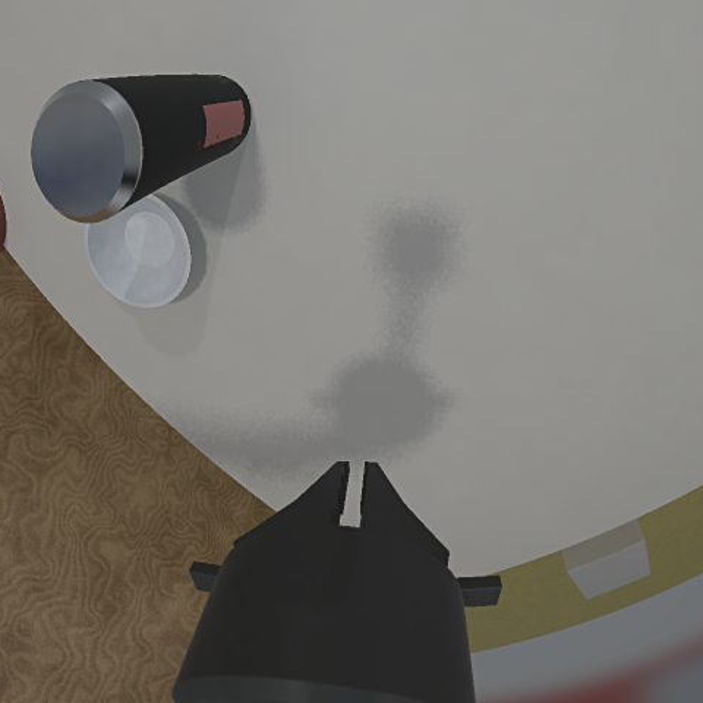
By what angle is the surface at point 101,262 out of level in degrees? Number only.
49
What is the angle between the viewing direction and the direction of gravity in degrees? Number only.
35
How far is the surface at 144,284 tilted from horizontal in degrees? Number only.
47
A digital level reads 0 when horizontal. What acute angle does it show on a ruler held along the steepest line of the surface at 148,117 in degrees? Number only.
90
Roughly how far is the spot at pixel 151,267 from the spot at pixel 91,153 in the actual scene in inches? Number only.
7.0
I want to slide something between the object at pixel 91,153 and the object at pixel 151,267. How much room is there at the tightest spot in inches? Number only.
1.1
